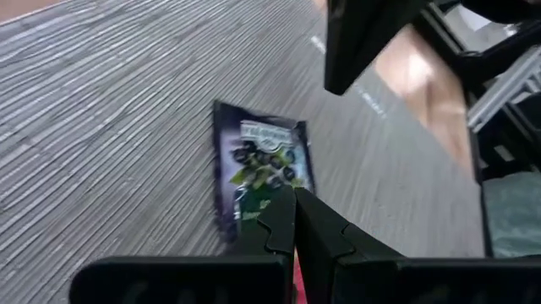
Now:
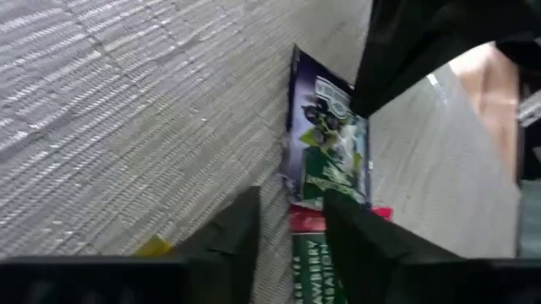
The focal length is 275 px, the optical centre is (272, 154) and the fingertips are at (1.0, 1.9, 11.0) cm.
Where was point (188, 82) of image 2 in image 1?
[118, 154]
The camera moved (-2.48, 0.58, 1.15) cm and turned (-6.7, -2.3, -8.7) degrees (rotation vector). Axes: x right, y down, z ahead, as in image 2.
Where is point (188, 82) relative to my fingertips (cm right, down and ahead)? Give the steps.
Same point in image 1: (118, 154)
Lens distortion: small
Without the rotation = (118, 154) rotated by (6.7, 2.3, 8.7) degrees = (135, 100)
Disparity in x = 135 − 188 = -53 px
Pixels from centre = 135 − 272 = -137 px
Depth = (focal length × move right − pixels from centre × move ahead) / disparity = (275 × (-2.48) − (-137) × 1.15) / (-53) = (-682 − (-157.55)) / (-53) = -524.45 / (-53) = 9.9 cm
Right of the camera = (x − centre x) × depth / focal length = (188 − 272) × 9.9 / 275 = -3.0 cm
Down from the camera = (y − centre y) × depth / focal length = (82 − 154) × 9.9 / 275 = -2.6 cm
Offset = (right, down, depth) − fingertips = (-3.0, -2.6, 9.9) − (1.0, 1.9, 11.0) = (-4.0, -4.5, -1.1) cm
Would closing now pinch that exact spot? no
